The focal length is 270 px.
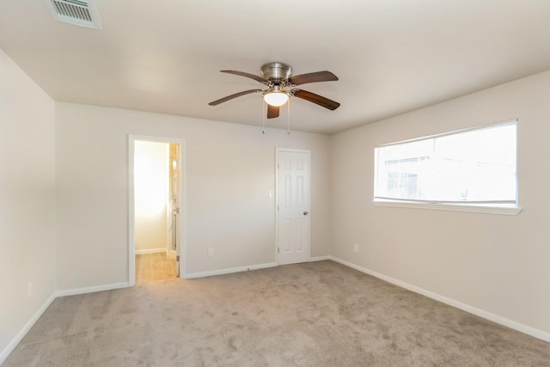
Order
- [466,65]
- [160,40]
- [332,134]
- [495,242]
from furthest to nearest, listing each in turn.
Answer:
[332,134], [495,242], [466,65], [160,40]

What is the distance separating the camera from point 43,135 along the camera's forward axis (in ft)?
9.87

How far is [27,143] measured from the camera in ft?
8.48

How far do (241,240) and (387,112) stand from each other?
295cm

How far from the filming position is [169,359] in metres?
2.15

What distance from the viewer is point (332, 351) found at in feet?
7.41

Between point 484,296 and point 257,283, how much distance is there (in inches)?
106

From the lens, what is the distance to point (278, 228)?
4.78 m

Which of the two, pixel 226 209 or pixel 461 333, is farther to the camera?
pixel 226 209

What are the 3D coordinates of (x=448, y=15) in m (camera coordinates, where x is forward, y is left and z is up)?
(1.63, -1.05, 1.02)

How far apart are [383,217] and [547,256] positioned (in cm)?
187

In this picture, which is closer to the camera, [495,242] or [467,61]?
[467,61]

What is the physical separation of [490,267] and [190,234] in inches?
148

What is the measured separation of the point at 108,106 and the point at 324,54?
2.97 meters

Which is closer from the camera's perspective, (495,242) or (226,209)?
(495,242)

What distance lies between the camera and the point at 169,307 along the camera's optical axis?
308 centimetres

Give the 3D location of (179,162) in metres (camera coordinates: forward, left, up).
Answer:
(4.07, 1.46, 0.33)

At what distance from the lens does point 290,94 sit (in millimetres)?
2270

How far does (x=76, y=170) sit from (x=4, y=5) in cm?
232

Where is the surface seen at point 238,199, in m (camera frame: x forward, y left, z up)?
(4.43, 0.60, -0.27)

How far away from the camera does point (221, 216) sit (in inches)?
169

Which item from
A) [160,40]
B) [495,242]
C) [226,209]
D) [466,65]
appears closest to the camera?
[160,40]

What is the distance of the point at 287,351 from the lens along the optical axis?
7.45 feet
